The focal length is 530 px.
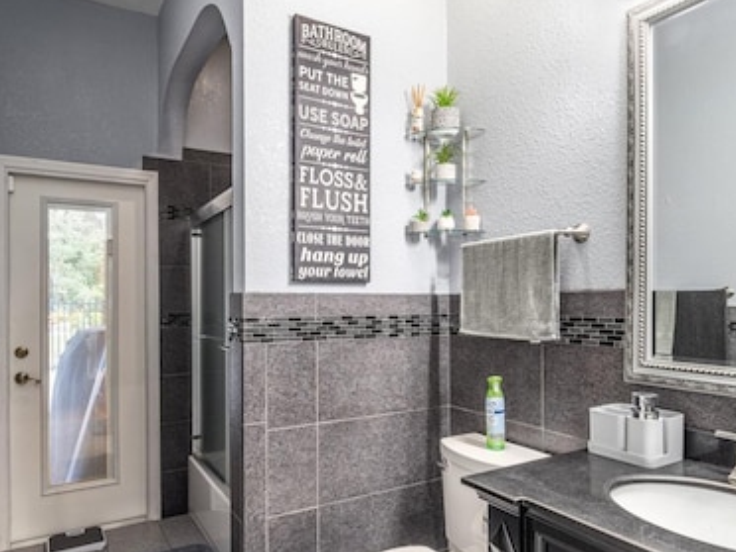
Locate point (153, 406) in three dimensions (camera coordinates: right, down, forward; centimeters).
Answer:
(-122, 74, 291)

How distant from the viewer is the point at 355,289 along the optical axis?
6.23 feet

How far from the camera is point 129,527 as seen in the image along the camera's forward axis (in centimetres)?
280

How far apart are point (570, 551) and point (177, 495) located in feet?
8.45

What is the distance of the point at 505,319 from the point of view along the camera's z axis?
67.6 inches

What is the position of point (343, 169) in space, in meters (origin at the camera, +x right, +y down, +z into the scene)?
(-0.09, -0.36, 1.89)

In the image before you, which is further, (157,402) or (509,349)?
(157,402)

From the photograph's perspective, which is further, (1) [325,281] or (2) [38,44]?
(2) [38,44]

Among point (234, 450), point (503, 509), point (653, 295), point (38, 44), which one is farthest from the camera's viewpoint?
point (38, 44)

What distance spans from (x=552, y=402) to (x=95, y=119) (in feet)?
9.07

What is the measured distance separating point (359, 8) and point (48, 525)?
288 centimetres

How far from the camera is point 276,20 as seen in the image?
180cm

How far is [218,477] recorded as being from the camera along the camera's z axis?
2.51 metres

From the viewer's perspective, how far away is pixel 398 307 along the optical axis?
1.99m

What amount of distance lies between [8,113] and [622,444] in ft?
10.2

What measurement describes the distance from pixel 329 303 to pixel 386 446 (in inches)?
22.4

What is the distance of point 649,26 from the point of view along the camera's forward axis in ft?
4.89

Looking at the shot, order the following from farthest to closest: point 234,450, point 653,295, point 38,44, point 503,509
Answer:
point 38,44 > point 234,450 > point 653,295 > point 503,509

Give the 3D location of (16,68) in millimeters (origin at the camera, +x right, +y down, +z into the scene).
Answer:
(-1827, -1067, 2785)

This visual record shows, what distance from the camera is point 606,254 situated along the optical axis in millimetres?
1553

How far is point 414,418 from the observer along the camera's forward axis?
6.52ft

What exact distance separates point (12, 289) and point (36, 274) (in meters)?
0.14

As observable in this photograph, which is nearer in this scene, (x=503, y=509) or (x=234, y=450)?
(x=503, y=509)
